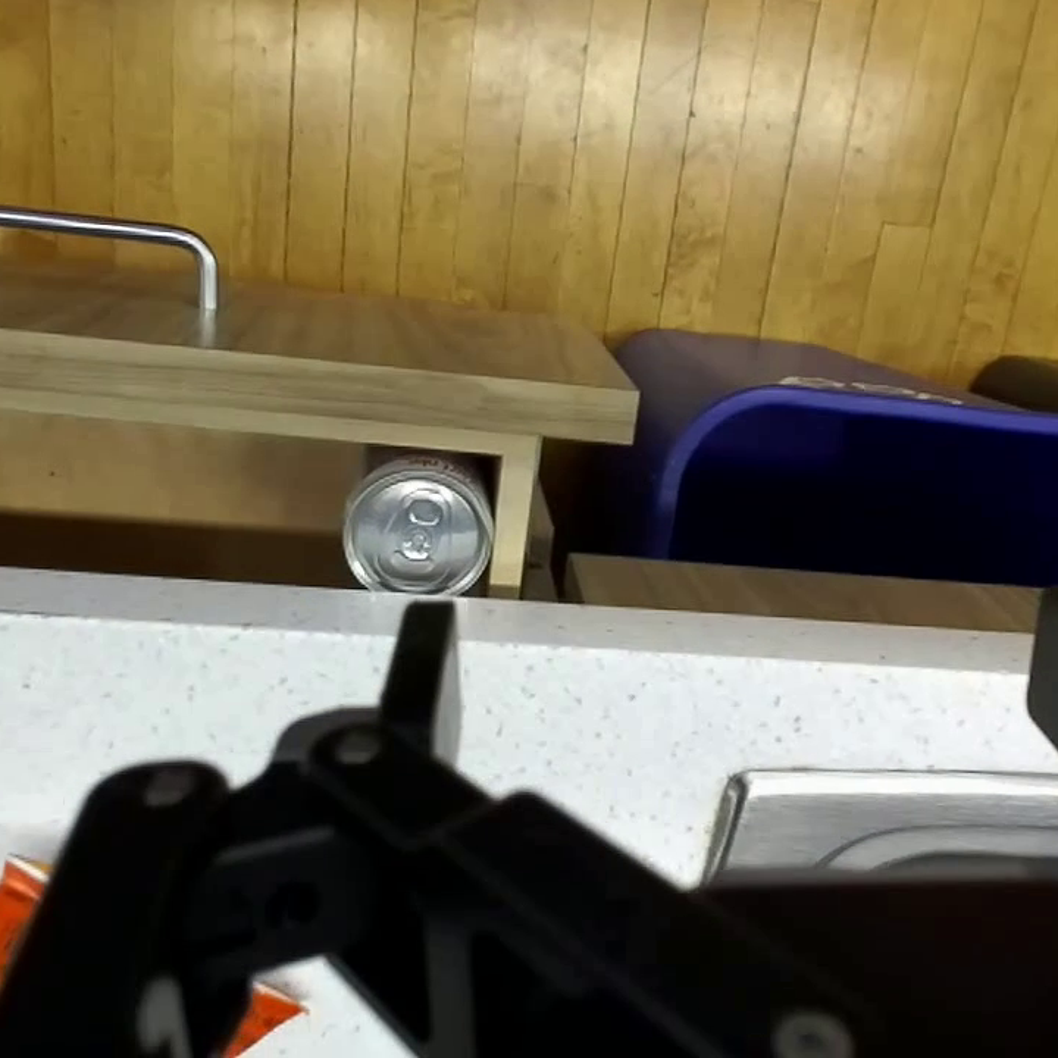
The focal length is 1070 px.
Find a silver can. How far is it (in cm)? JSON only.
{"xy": [420, 526], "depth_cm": 39.4}
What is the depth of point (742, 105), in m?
1.124
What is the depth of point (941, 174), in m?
1.171
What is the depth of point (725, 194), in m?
1.152
